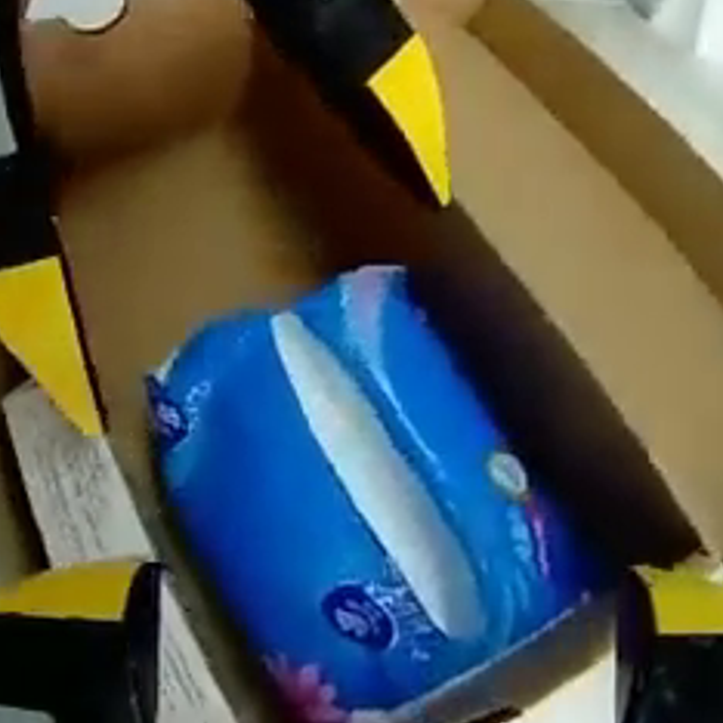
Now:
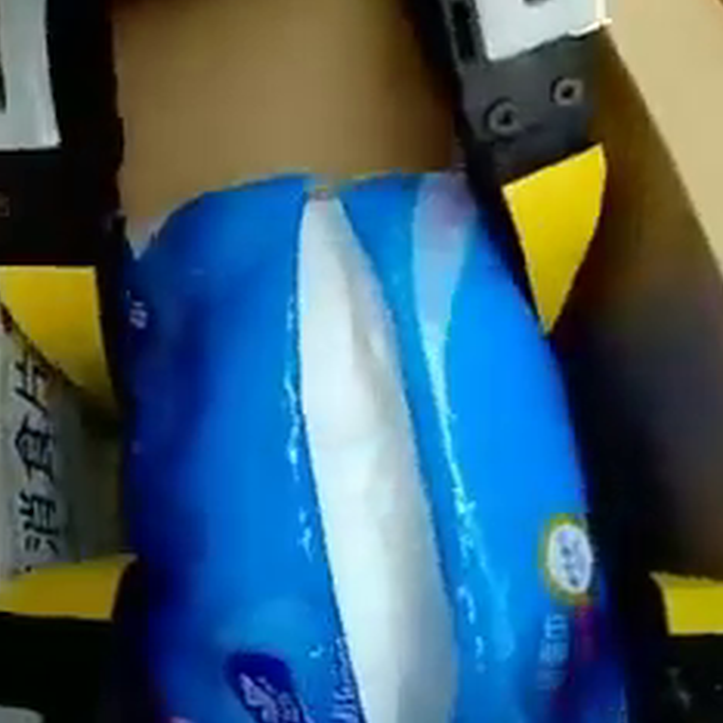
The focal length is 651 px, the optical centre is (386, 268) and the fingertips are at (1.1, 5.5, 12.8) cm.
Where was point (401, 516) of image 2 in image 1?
[398, 481]
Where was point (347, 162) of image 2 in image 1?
[288, 290]
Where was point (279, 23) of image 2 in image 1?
[194, 182]
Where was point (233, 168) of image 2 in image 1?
[206, 306]
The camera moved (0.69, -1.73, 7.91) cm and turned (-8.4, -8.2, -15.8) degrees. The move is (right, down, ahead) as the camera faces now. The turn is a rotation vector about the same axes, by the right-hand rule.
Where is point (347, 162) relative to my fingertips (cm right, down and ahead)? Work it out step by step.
Match in image 1: (288, 290)
Lens distortion: too large to triangulate
Depth ≈ 19.8 cm
Right of the camera = (x - centre x) · depth / focal length = (347 - 386) · 19.8 / 651 = -1.2 cm
Down from the camera = (y - centre y) · depth / focal length = (162 - 268) · 19.8 / 651 = -3.2 cm
Offset = (right, down, depth) - fingertips = (-1.2, -3.2, 19.8) - (1.1, 5.5, 12.8) = (-2.3, -8.7, 7.0) cm
Between the fingers? no
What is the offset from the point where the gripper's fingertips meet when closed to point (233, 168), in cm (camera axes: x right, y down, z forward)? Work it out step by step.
Match in image 1: (206, 306)
Lens distortion: too large to triangulate
Depth ≈ 19.3 cm
Right of the camera ≈ -4.7 cm
Down from the camera ≈ -3.1 cm
Offset = (right, down, depth) - fingertips = (-4.7, -3.1, 19.3) - (1.1, 5.5, 12.8) = (-5.8, -8.6, 6.5) cm
Between the fingers? no
